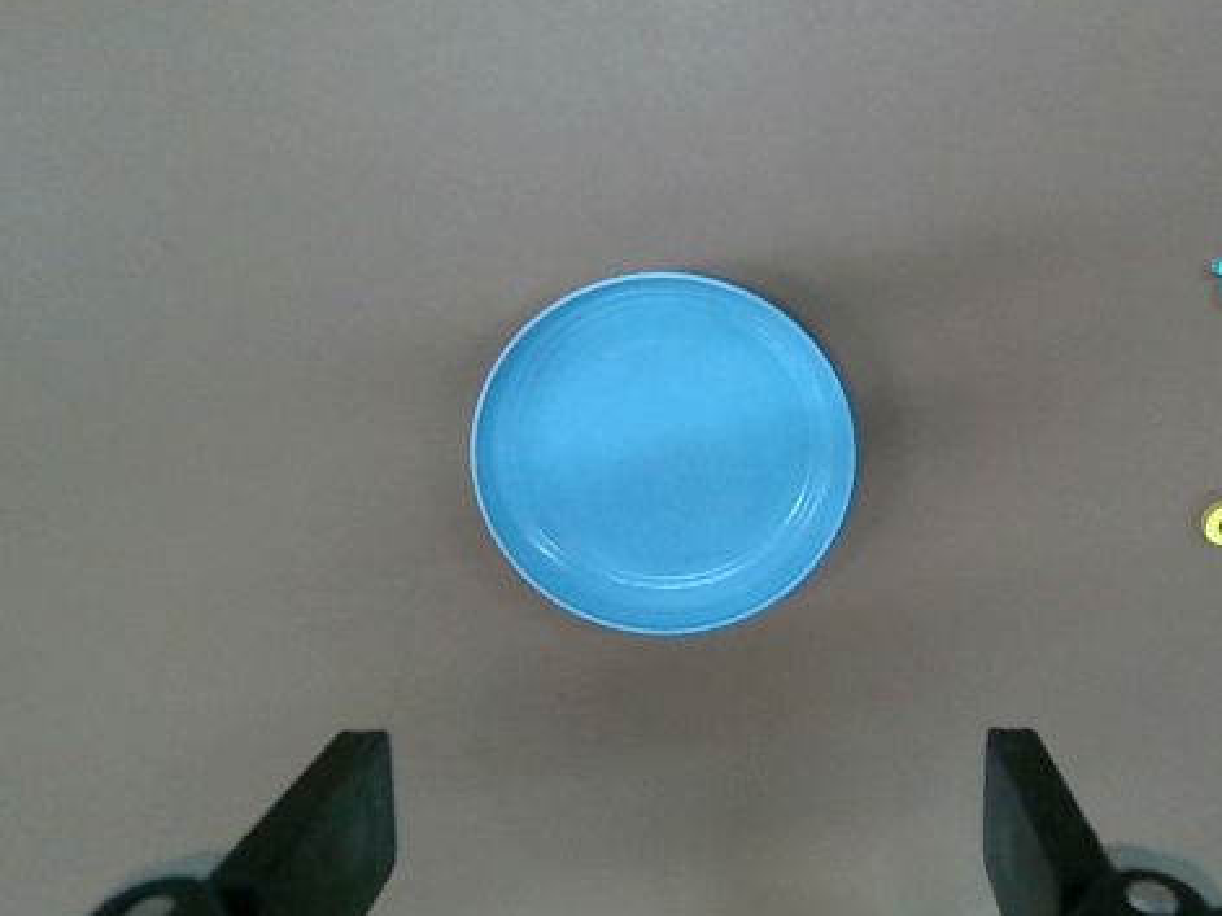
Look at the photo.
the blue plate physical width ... 7.8 inches.
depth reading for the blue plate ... 21.1 inches.
